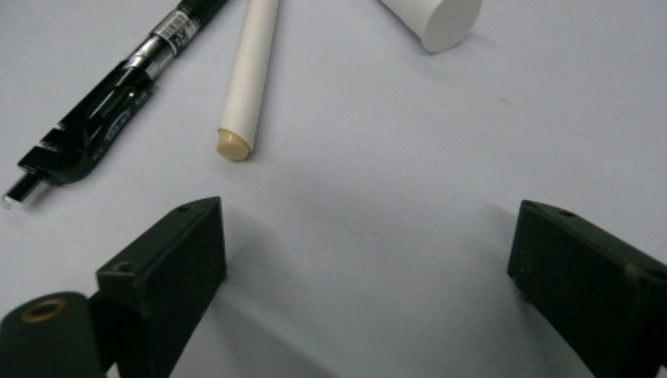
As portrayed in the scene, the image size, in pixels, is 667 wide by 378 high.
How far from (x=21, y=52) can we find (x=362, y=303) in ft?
0.567

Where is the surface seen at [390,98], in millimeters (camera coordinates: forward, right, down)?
(132, 22, -35)

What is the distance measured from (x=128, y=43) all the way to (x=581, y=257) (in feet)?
0.577

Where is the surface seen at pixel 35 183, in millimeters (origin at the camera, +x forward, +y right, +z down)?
(107, -94, -2)

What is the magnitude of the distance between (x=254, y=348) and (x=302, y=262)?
0.086 ft

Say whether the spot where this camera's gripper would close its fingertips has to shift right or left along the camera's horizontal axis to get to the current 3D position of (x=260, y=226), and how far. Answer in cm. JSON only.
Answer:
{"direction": "left", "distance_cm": 3.1}

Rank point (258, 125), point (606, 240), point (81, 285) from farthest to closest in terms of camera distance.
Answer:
point (258, 125) → point (81, 285) → point (606, 240)

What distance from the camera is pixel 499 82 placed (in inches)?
5.38

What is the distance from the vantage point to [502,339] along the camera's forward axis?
91mm

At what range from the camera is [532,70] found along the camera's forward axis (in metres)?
0.140

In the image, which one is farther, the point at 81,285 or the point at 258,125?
the point at 258,125

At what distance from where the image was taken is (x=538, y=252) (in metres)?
0.076

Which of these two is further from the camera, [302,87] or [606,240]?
[302,87]

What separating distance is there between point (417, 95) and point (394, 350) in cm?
9.2

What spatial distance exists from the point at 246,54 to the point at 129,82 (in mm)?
44

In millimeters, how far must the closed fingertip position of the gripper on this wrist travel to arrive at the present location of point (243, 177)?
41

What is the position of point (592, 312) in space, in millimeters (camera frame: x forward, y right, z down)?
(61, 47, 22)

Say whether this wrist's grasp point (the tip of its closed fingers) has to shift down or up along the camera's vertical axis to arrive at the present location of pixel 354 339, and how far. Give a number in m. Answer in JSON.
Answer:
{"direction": "down", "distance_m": 0.034}

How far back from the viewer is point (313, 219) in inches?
4.24

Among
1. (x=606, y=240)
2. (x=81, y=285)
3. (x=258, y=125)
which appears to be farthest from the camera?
(x=258, y=125)

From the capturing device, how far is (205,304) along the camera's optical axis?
76 mm

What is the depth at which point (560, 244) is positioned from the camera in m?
0.069

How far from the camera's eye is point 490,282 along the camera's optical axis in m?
0.099

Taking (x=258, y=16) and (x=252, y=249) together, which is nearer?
(x=252, y=249)

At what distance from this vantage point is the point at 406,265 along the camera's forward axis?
101mm

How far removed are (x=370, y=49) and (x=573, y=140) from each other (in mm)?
86

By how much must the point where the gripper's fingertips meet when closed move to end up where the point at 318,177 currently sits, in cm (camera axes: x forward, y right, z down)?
(0.3, -1.4, -1.0)
